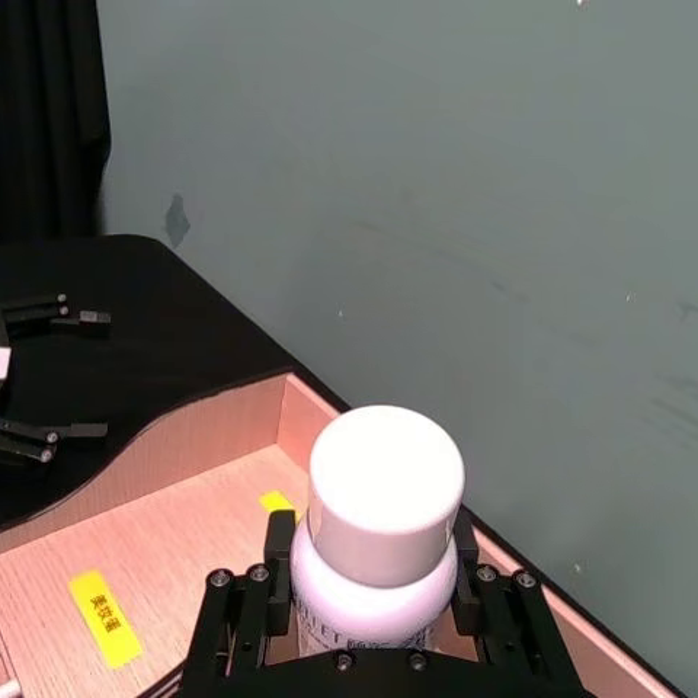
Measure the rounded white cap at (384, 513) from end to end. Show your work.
Physical size ≈ 4.0 cm
Endpoints: (382, 586), (389, 406)
Size in pixels = sqrt((389 - 382)^2 + (586 - 406)^2) = 180 px
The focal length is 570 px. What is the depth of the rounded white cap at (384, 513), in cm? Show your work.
Distance from the camera = focal length * physical size / size in pixels = 570 * 4.0 / 180 = 12.7 cm
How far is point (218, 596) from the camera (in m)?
0.132
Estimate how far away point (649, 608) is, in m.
0.378
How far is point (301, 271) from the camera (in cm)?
58.9
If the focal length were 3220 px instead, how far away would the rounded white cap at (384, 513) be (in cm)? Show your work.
Distance from the camera = focal length * physical size / size in pixels = 3220 * 4.0 / 180 = 71.6 cm
